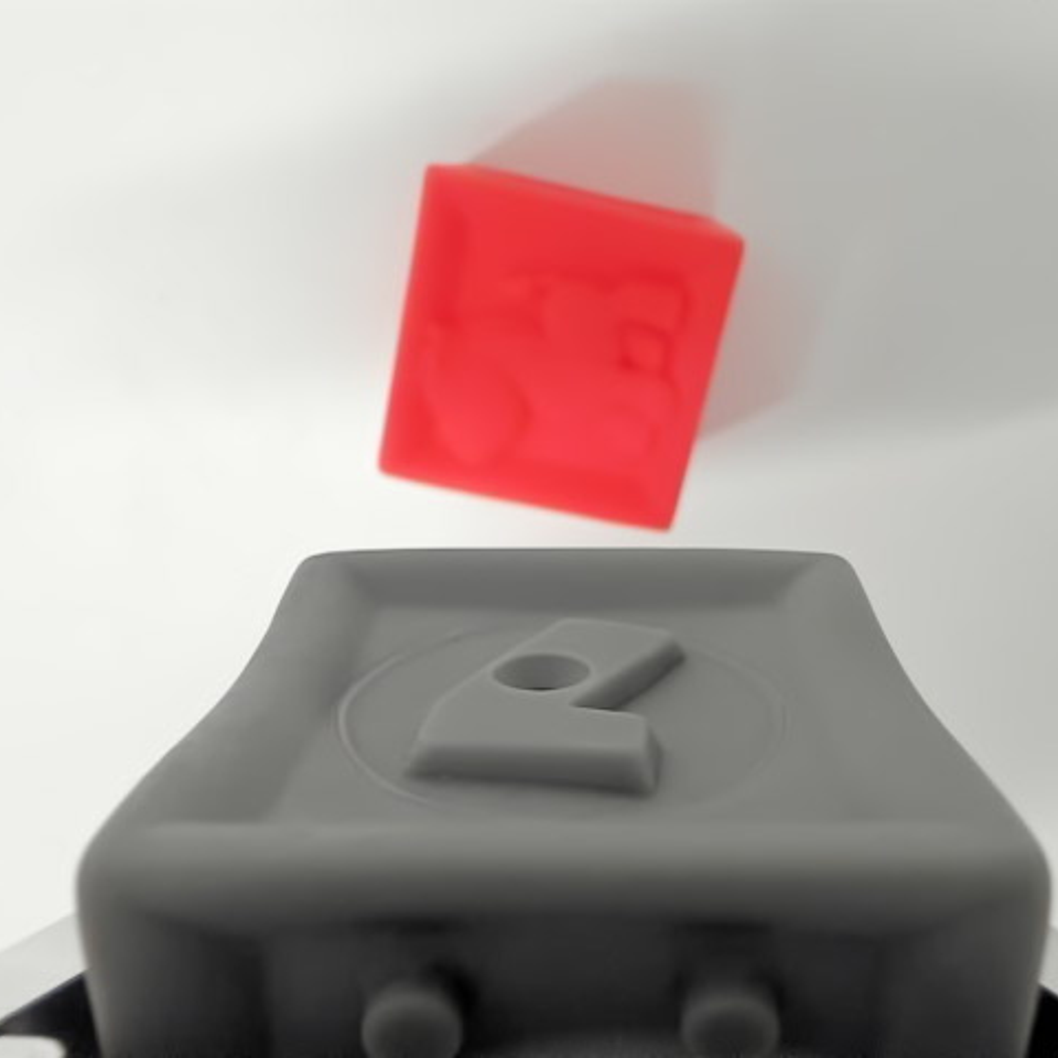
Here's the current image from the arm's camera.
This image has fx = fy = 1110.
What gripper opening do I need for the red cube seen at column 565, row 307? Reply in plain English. My estimate is 2.1 inches.
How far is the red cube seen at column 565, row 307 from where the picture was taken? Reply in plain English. That's 7.4 inches.
